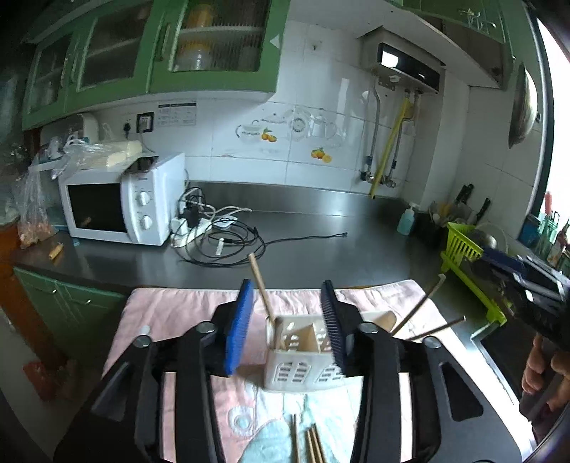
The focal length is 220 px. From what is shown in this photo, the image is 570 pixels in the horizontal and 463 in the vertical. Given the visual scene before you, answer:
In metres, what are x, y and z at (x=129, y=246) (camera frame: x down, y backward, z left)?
(0.052, -0.583, 0.516)

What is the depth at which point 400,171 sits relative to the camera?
1004mm

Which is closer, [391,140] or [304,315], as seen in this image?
[304,315]

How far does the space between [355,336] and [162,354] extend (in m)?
0.077

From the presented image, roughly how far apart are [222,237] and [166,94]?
0.512 metres

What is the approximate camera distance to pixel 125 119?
66.9cm

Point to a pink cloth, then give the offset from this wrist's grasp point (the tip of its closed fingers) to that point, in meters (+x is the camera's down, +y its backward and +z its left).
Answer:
(171,313), offset (0.140, -0.260, 0.242)

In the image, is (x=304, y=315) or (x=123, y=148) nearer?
(x=304, y=315)

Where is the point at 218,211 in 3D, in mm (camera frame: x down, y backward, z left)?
(-76, -866, 278)

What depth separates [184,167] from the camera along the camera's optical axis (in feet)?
2.495

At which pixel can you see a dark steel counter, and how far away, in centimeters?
[356,246], 80.4 centimeters

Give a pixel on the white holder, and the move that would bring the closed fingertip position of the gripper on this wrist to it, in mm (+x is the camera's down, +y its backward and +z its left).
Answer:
[303, 370], offset (153, -119, -22)

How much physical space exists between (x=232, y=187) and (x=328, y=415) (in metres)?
0.868

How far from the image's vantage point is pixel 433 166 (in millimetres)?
863

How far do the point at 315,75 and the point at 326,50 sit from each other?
13.9 centimetres

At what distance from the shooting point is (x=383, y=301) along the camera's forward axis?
51.6 centimetres

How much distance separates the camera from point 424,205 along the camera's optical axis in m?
0.960

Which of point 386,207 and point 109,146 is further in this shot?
point 386,207

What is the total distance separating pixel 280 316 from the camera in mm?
273

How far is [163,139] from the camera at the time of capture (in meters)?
0.762
